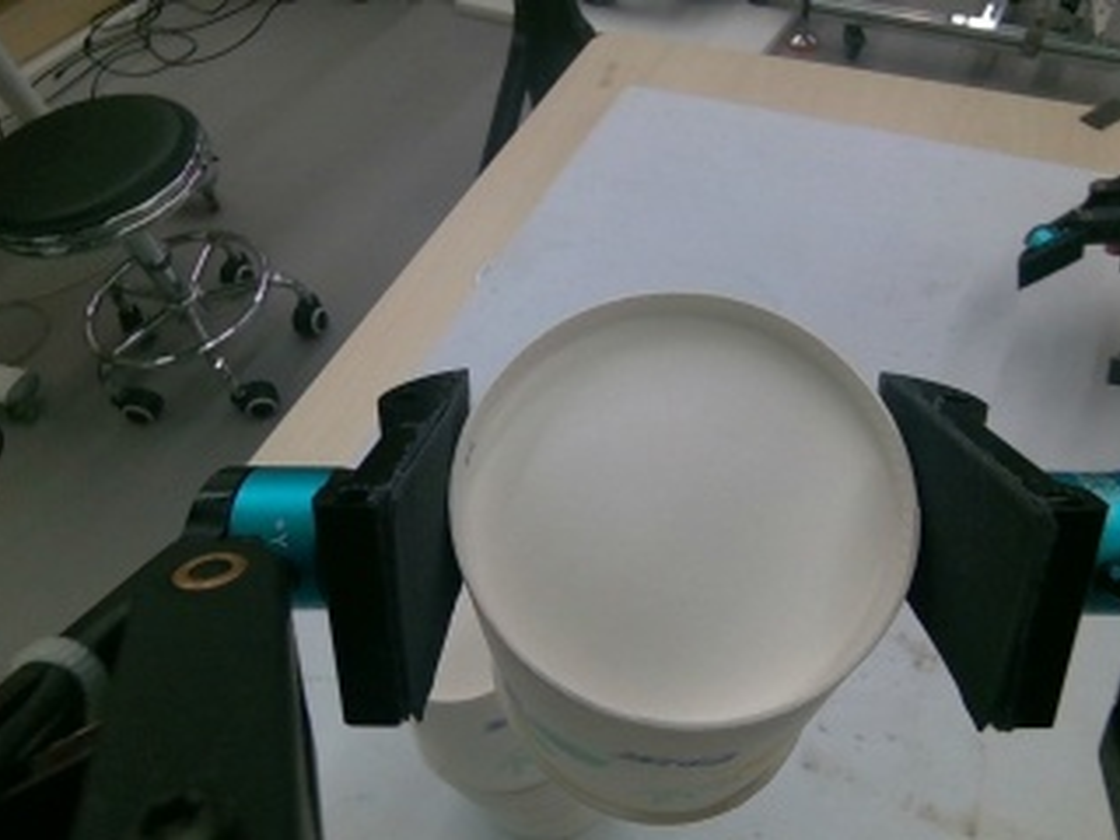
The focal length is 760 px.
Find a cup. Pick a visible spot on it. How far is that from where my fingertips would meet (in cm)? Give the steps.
Where the fingertips would meet: pixel (670, 470), depth ≈ 11.4 cm
Cup: pixel (677, 488), depth ≈ 7.8 cm
Forward = object depth - fingertip depth = 7.8 - 11.4 = -3.6 cm
Right of the fingertips ≈ -0.2 cm
Down from the fingertips ≈ 0.0 cm
Total distance = √(forward² + right² + down²) = √((-3.6)² + (-0.2)² + 0.0²) = 3.6 cm
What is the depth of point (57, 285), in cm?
153.1
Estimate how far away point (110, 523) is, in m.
1.184
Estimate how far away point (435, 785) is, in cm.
34.5
